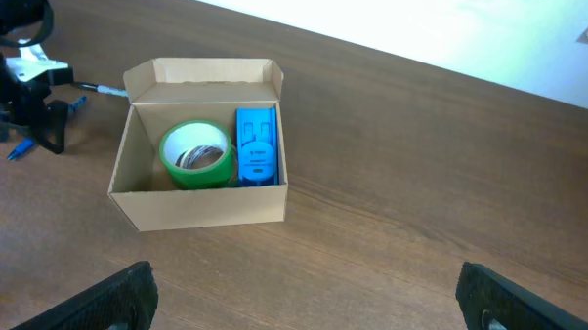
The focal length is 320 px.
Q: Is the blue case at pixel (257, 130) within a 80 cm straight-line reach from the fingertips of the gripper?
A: Yes
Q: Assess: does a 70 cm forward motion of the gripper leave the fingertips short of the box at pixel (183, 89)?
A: No
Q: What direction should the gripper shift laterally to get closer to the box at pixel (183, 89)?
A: left
